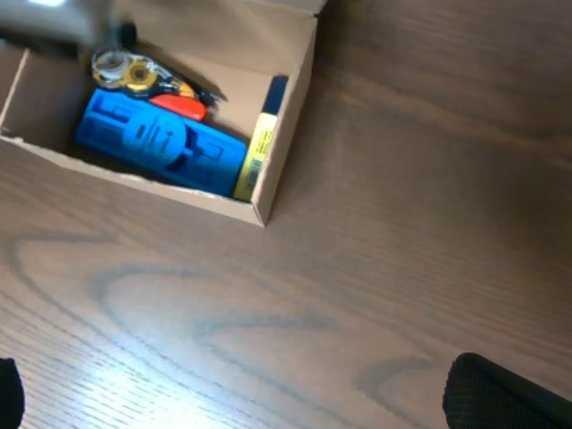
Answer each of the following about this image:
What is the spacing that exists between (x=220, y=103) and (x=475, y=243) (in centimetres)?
23.9

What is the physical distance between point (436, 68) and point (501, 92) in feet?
0.183

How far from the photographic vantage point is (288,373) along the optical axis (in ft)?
1.183

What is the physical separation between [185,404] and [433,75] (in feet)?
1.124

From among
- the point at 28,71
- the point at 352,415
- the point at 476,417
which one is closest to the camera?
the point at 476,417

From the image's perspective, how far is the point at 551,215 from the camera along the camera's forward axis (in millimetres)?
381

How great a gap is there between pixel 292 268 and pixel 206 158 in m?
0.116

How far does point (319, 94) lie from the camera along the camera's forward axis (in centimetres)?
39.9

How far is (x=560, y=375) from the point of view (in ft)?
1.186

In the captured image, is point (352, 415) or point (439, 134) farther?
point (439, 134)

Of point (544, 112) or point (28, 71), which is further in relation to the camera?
point (544, 112)

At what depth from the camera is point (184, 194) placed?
30.6 centimetres

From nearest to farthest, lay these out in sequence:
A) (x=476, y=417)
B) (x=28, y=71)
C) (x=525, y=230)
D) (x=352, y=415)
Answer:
(x=476, y=417) → (x=28, y=71) → (x=352, y=415) → (x=525, y=230)

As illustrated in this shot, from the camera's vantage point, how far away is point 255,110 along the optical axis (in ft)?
1.292

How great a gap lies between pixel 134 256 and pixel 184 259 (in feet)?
0.145

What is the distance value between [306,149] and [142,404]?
9.95 inches

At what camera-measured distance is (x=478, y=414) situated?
87mm

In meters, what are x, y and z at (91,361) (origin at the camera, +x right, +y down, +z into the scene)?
(-0.165, 0.124, 0.361)

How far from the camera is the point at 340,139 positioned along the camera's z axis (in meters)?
0.392

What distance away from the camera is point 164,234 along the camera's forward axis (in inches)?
14.92

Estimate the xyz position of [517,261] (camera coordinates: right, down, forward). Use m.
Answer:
(0.178, 0.037, 0.375)

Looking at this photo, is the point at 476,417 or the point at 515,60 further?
the point at 515,60

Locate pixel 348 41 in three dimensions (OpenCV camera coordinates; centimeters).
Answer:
(5.3, -15.1, 40.7)
